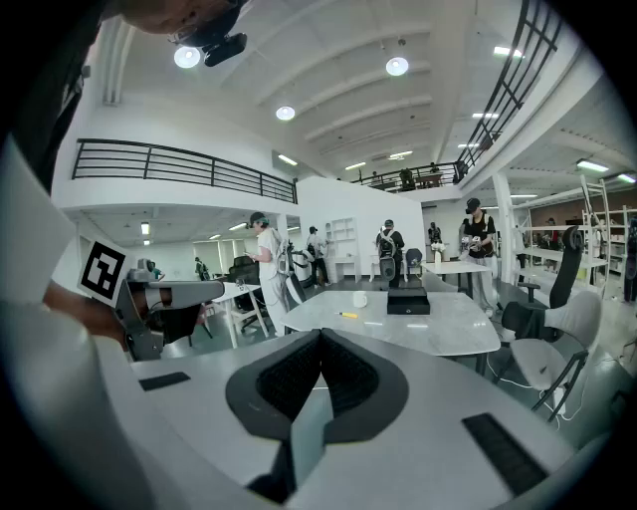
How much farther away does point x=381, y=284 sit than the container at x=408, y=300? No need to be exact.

9 feet

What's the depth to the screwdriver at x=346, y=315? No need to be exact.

3 feet

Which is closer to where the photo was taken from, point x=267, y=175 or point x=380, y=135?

point x=267, y=175

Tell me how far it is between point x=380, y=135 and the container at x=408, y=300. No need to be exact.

24 feet

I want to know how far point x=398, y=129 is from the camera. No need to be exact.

16 feet

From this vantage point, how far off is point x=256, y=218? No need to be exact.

6 feet

